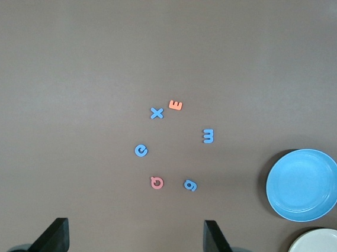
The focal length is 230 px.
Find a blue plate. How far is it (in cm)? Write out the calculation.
Pixel: (301, 184)
Opposite edges: (302, 149), (302, 222)
Size in the image = 222 − 149 = 73 px
Actual size ≈ 19.7 cm
Depth = focal length × actual size ÷ size in the image = 230 × 19.7 ÷ 73 = 62.1 cm
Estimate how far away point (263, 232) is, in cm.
64.1
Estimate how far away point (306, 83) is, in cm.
59.5
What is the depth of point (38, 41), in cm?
59.9
